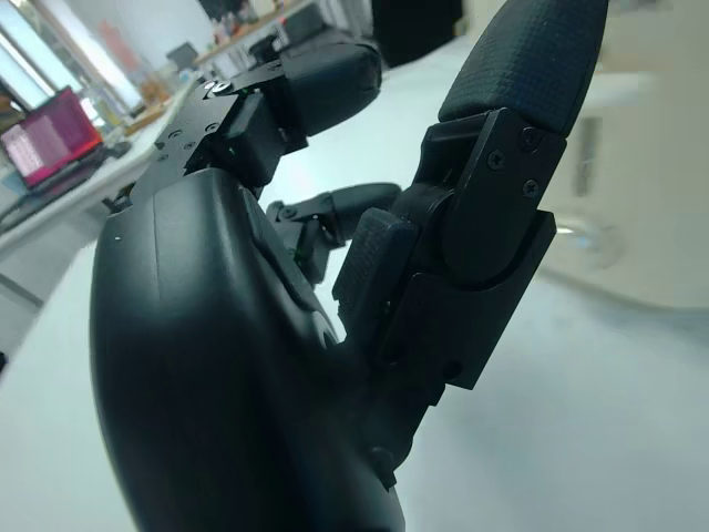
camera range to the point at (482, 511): 14 cm
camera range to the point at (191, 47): 259 cm
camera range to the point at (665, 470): 12 cm
